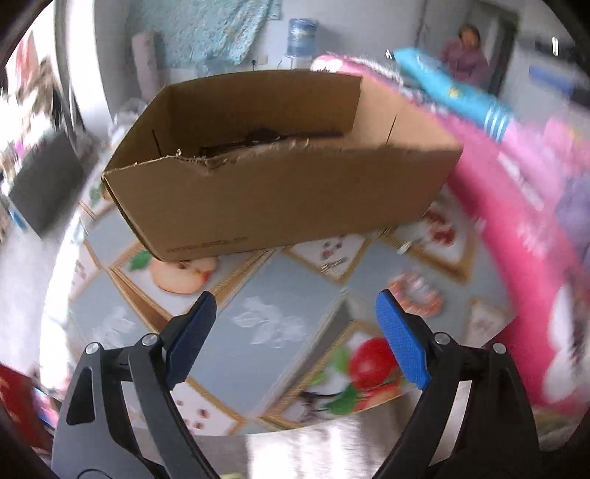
Of pixel column 224, row 72 and the watch at column 258, row 138, the camera is closer to the watch at column 258, row 138.
In camera coordinates, pixel column 219, row 81 has a depth of 25 cm.
The z-distance from the camera to pixel column 233, row 399 is 13 cm.
Pixel column 247, row 237 appears at a camera distance of 19 cm.
Pixel column 486, row 262 lies at roughly 22 cm from the camera.
